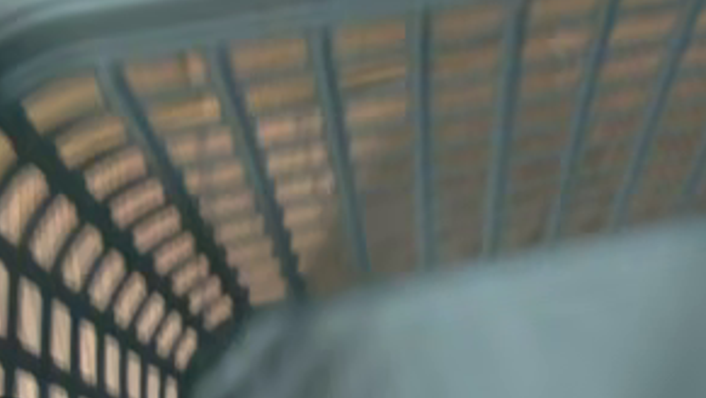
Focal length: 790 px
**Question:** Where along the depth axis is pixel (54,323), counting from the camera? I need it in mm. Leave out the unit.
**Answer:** 307

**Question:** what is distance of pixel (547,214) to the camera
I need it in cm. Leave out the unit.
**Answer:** 41.8

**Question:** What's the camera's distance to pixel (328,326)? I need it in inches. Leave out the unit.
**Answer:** 17.6

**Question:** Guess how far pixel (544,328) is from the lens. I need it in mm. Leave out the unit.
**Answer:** 439

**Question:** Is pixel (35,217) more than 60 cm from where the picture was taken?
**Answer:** no

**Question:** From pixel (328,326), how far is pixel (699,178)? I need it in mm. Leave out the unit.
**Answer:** 219

